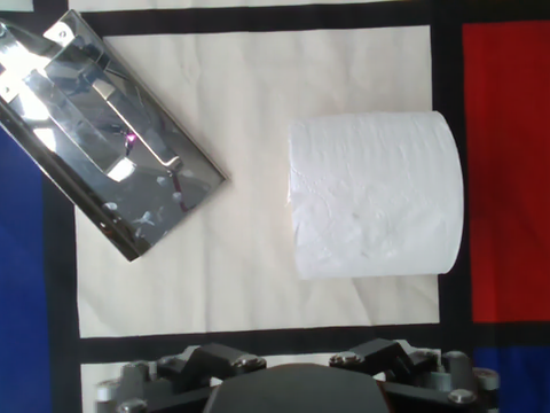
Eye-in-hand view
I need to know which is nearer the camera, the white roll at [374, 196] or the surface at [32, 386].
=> That would be the white roll at [374, 196].
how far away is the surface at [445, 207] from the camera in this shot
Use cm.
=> About 31.7 centimeters.
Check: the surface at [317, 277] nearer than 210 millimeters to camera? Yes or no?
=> no
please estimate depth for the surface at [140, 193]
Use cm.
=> The depth is 43.0 centimeters.
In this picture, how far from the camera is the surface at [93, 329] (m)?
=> Maybe 0.436 meters.
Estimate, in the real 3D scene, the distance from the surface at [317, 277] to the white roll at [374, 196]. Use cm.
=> It's about 7.3 centimeters.
